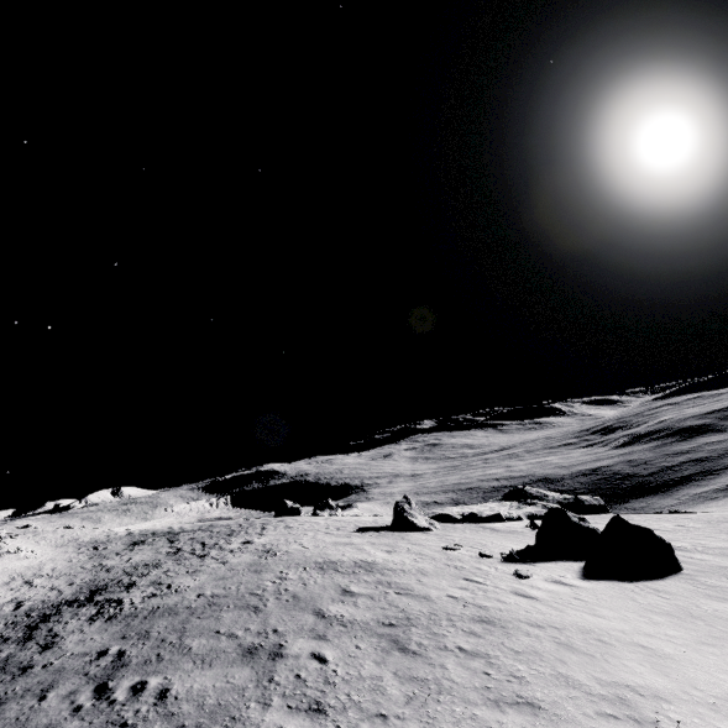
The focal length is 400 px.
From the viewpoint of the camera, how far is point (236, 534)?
31314 millimetres

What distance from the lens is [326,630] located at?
11502mm

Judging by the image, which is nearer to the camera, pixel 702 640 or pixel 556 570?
pixel 702 640

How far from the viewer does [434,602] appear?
521 inches

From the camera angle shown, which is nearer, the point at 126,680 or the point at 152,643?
the point at 126,680

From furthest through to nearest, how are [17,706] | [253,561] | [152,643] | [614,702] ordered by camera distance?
[253,561] > [152,643] > [17,706] > [614,702]

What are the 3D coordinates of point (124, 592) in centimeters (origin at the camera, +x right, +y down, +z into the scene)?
(-1224, 1182, 1975)

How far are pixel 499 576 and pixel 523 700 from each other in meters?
9.39

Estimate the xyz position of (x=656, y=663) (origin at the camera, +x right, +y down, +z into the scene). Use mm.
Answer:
(6812, 7044, 9224)

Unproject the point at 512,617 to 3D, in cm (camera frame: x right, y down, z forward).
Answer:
(439, 762, 1169)

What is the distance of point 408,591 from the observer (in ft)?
47.4

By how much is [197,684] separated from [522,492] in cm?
4770

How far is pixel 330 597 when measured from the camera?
1425cm

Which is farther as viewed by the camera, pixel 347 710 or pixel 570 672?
pixel 570 672

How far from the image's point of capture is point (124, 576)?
23.8 metres

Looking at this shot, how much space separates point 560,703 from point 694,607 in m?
10.0

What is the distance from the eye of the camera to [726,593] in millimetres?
15442

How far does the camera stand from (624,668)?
892 centimetres

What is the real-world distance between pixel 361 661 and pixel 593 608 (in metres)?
8.32

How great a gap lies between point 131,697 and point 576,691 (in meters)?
10.1

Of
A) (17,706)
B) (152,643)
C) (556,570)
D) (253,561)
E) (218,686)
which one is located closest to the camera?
(218,686)

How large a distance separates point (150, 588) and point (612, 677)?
1989 centimetres

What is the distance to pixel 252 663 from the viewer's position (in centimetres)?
1010
